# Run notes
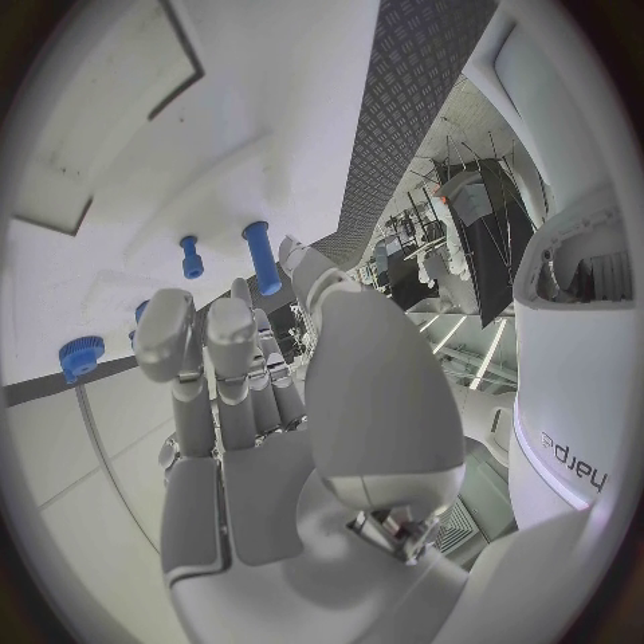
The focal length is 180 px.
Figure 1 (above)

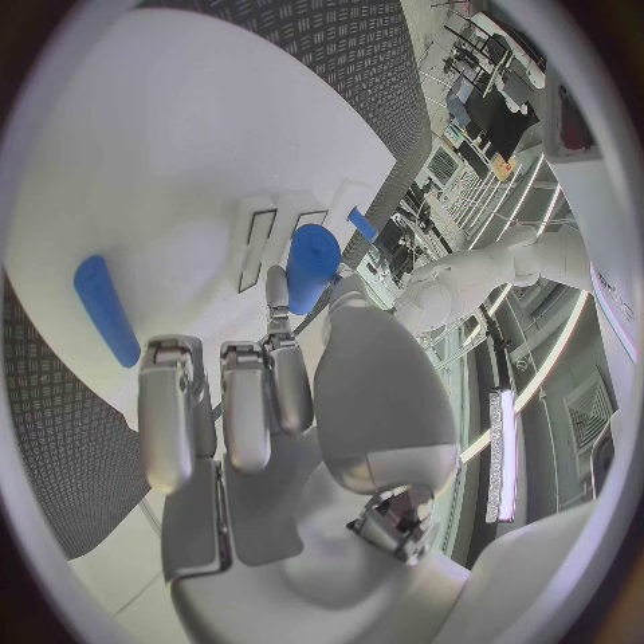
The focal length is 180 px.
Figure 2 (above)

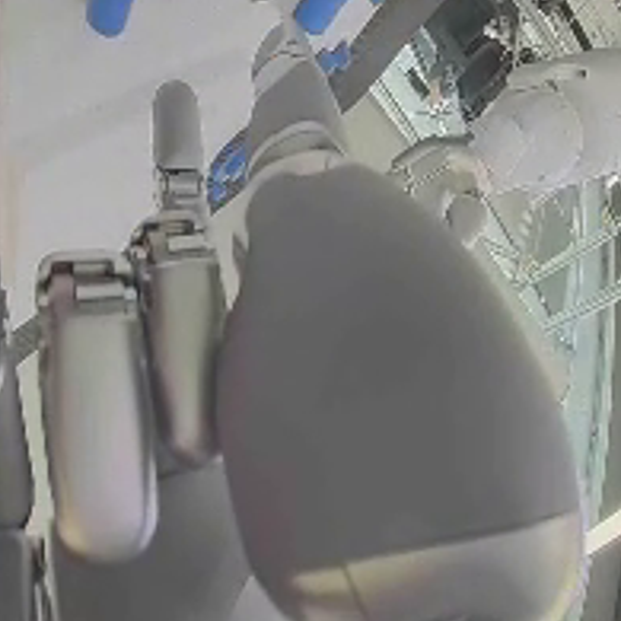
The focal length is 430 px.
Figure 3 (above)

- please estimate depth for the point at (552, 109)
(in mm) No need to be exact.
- 367 mm
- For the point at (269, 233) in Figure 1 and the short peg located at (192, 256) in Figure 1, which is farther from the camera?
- The point at (269, 233) in Figure 1
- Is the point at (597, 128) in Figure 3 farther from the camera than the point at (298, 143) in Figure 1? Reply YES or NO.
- YES
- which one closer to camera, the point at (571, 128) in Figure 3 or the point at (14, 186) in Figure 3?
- The point at (14, 186) in Figure 3
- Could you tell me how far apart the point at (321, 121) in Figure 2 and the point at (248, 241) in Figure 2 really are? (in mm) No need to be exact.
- 77 mm
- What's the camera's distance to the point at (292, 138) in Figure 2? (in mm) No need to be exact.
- 82 mm
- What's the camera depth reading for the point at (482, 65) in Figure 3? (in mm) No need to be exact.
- 1630 mm
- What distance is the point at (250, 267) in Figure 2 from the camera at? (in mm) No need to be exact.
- 116 mm
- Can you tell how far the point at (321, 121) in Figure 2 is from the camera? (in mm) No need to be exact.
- 87 mm
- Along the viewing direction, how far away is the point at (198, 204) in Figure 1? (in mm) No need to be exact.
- 73 mm
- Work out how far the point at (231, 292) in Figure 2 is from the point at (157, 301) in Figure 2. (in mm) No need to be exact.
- 63 mm
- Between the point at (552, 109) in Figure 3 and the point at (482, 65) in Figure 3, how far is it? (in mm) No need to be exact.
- 1518 mm
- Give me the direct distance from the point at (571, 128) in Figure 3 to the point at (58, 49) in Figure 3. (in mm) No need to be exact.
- 434 mm
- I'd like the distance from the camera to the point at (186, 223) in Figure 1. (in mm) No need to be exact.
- 79 mm
